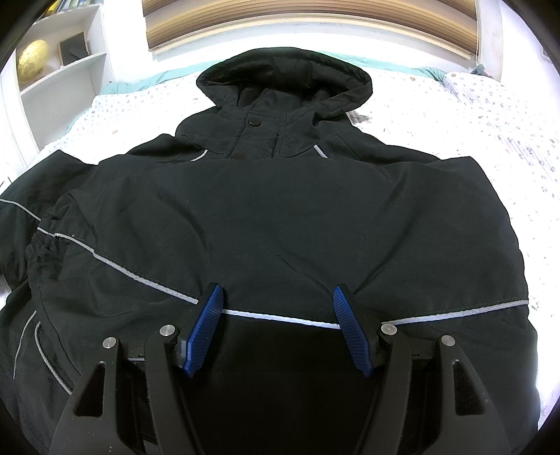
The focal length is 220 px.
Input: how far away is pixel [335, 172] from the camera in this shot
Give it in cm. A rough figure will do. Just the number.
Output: 15
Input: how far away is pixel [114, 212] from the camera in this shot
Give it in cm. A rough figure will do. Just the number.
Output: 14
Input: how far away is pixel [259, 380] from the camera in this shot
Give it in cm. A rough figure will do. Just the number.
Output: 8
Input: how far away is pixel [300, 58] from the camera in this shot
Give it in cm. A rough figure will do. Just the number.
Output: 25
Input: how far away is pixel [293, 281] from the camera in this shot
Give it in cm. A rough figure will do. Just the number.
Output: 12
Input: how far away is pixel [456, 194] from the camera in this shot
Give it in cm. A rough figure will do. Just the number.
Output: 12
